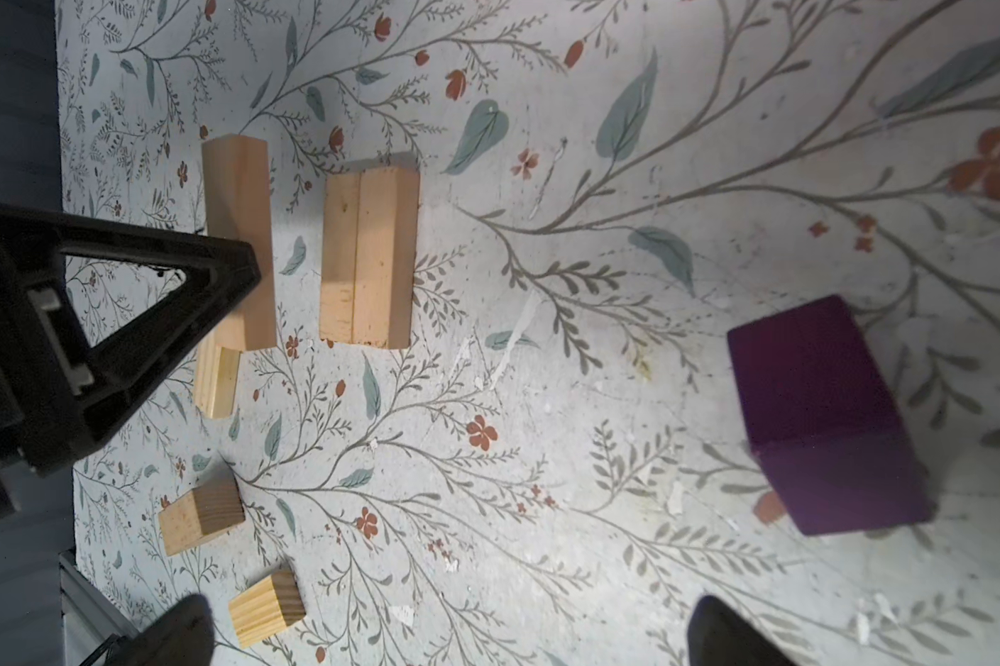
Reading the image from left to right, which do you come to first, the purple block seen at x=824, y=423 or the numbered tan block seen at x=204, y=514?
The numbered tan block
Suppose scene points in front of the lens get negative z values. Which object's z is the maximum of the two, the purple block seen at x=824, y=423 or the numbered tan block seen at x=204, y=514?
The purple block
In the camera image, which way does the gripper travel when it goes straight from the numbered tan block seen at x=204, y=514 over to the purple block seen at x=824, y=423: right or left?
Right
